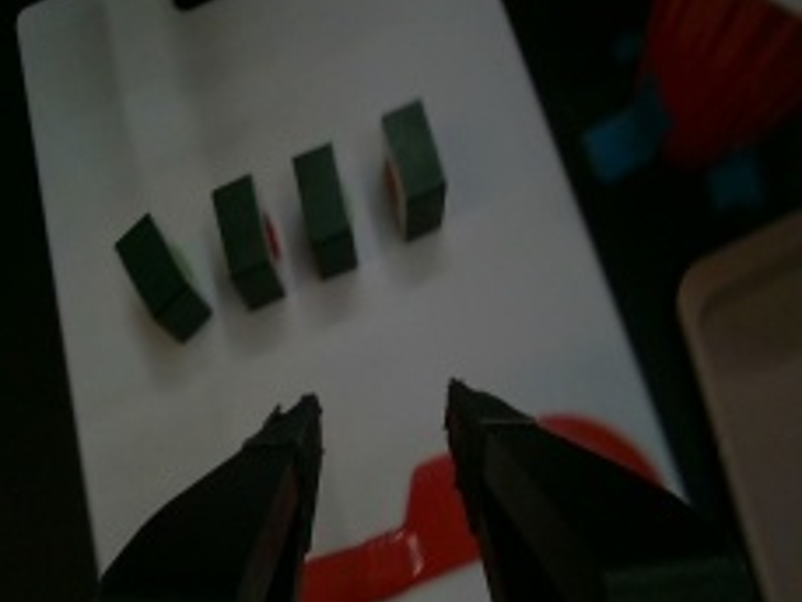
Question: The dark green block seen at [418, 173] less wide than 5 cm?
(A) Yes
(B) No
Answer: A

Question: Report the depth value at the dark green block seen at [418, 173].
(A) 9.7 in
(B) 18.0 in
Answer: A

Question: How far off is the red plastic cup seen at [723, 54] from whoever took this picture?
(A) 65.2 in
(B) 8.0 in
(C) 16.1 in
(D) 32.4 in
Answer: B

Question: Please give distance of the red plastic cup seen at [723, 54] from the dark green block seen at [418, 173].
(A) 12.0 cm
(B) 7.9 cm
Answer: A

